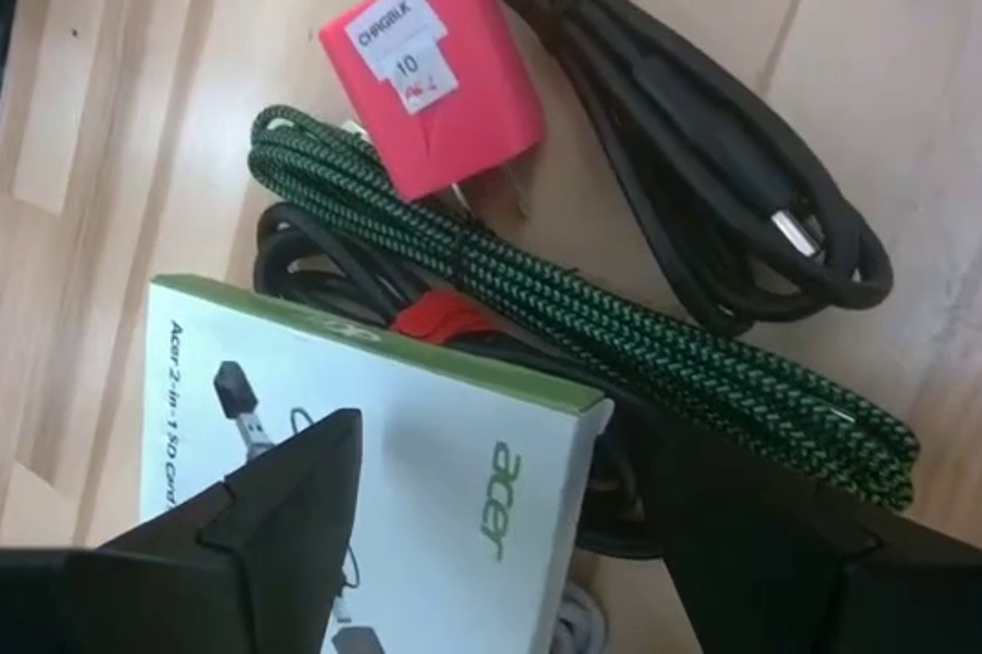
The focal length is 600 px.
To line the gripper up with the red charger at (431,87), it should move 0in to the left and 2in up.
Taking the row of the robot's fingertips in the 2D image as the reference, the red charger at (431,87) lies above it.
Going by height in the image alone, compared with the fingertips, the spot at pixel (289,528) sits lower.
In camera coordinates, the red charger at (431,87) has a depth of 5in.
